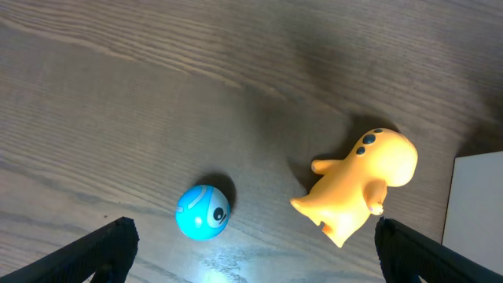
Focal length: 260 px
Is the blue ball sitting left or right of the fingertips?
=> Left.
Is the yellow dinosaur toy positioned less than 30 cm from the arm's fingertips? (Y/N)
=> Y.
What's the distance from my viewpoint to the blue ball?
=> About 26.1 cm.
